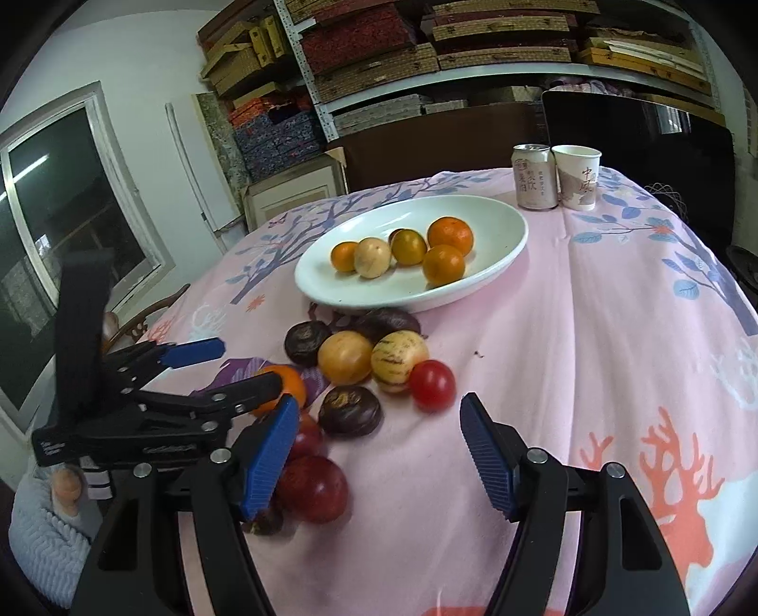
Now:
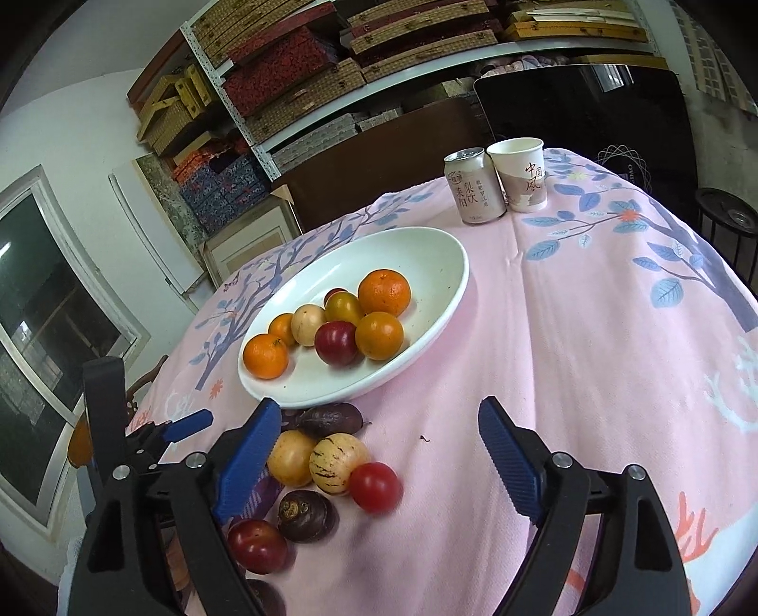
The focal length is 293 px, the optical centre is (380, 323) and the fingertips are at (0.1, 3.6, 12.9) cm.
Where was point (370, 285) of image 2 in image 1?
[441, 226]
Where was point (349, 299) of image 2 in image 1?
[416, 236]
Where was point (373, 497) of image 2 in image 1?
[432, 392]
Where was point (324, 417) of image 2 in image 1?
[391, 316]
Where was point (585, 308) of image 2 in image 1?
[620, 283]
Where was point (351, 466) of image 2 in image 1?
[417, 358]
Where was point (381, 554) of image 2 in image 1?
[429, 454]
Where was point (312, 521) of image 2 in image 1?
[360, 413]
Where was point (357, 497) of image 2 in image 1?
[416, 390]
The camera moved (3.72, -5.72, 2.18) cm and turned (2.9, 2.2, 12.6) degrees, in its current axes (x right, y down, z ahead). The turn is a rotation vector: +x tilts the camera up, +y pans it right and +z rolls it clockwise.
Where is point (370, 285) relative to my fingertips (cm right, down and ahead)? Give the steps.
Match in image 1: (441, 226)
Lens distortion: too large to triangulate
Depth: about 25.4 cm
Right of the camera = (x - centre x) * depth / focal length = (370 - 380) * 25.4 / 293 = -0.9 cm
Down from the camera = (y - centre y) * depth / focal length = (285 - 323) * 25.4 / 293 = -3.3 cm
From the fingertips = (right, down, depth) - fingertips = (-0.9, -3.3, 25.4) - (0.1, 3.6, 12.9) = (-1.0, -6.9, 12.5) cm
Between the fingers? no
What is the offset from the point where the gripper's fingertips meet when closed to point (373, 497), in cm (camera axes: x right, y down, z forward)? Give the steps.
Match in image 1: (432, 392)
Lens distortion: too large to triangulate
Depth: about 14.1 cm
Right of the camera: about -0.4 cm
Down from the camera: about 9.6 cm
From the fingertips = (right, down, depth) - fingertips = (-0.4, 9.6, 14.1) - (0.1, 3.6, 12.9) = (-0.5, 6.0, 1.2) cm
Between the fingers? no
